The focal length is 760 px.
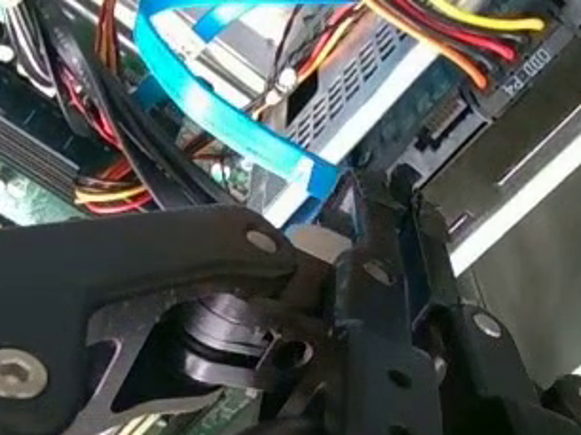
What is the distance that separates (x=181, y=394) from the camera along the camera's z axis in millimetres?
105

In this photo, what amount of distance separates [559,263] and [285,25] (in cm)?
13.7

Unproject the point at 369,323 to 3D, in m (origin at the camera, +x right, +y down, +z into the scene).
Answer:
(0.011, 0.015, 0.102)

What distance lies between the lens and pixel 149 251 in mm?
97

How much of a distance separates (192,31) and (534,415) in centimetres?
19.2

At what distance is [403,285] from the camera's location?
0.119 m

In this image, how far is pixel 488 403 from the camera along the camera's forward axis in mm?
100

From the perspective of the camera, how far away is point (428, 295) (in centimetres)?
12.8

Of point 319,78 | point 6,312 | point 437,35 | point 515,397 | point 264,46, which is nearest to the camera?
point 6,312

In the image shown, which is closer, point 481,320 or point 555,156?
point 481,320

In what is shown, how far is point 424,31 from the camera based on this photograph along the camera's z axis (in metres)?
0.151

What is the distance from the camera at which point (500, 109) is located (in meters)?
0.155

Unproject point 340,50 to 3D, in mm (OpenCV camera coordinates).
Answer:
(15, -49, 228)

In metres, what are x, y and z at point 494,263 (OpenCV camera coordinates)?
(0.077, 0.017, 0.281)

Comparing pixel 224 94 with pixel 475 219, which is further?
pixel 224 94

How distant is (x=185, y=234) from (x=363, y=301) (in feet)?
0.090

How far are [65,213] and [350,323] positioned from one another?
0.257 meters

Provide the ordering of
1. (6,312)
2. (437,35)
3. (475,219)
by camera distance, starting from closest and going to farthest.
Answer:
(6,312)
(437,35)
(475,219)

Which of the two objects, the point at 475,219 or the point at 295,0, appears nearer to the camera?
the point at 475,219

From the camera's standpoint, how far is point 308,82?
0.773ft

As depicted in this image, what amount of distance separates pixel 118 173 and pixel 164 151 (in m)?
0.023

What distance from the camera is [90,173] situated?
10.60 inches

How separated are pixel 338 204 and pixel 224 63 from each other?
0.179 metres
